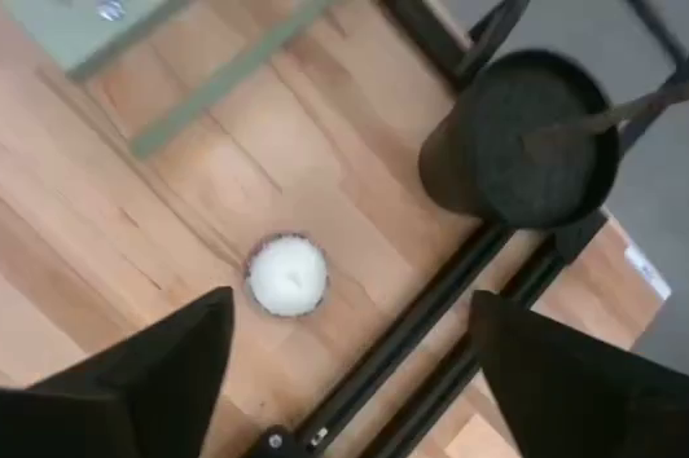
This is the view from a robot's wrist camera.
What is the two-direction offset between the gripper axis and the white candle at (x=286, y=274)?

The alignment correction needed for the white candle at (x=286, y=274) in the gripper's own frame is 1.2 in left and 3.0 in down.

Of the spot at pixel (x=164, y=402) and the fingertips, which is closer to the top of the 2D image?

The fingertips are closer to the top edge than the spot at pixel (x=164, y=402).

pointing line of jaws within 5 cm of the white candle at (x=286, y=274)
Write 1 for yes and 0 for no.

0

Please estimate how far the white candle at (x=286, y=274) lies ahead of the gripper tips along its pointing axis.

The fingertips would draw level with the white candle at (x=286, y=274) after a forward move of 6.8 in.

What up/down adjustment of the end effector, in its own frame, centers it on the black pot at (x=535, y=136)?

The up/down move of the end effector in its own frame that lines it up with the black pot at (x=535, y=136) is 0.9 in up.

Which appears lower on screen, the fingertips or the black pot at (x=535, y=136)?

In the picture, the fingertips appear lower than the black pot at (x=535, y=136).

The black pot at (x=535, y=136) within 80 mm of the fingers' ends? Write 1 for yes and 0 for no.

0

